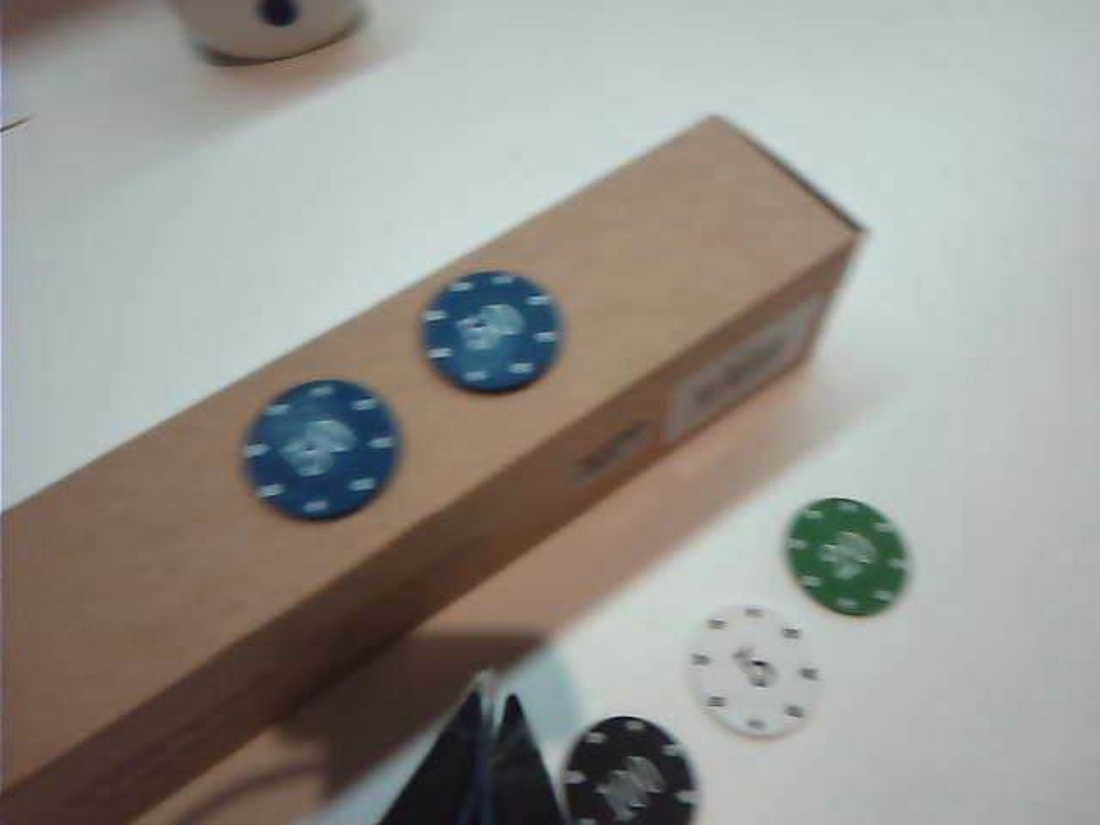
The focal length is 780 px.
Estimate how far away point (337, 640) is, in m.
0.21
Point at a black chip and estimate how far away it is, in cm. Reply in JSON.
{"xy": [633, 769], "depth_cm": 22.7}
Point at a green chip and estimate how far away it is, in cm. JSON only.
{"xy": [846, 552], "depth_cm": 25.5}
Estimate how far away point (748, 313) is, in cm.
22.1
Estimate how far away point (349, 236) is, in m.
0.32
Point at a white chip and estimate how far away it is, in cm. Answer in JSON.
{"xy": [751, 667], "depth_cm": 23.9}
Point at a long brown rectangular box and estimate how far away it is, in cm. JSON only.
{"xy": [672, 226], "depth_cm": 23.3}
